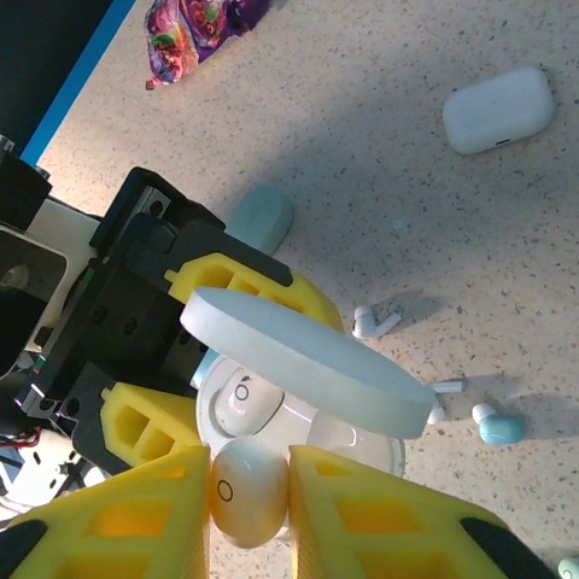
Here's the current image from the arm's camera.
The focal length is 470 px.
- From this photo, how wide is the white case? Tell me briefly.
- roughly 43 millimetres
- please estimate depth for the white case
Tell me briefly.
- Estimated at 288 millimetres.
